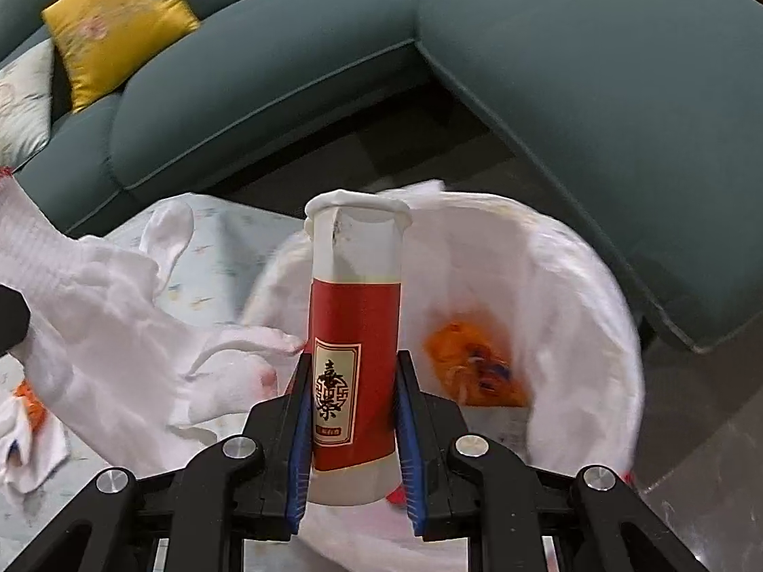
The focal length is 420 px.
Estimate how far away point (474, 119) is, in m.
1.017
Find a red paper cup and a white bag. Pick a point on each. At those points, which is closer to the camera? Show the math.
Red paper cup: at (354, 232), depth: about 9.7 cm
White bag: at (479, 256), depth: about 32.6 cm
Comparison: 9.7 < 32.6
Closer: red paper cup
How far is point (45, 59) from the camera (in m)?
0.896
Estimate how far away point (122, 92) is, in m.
0.946
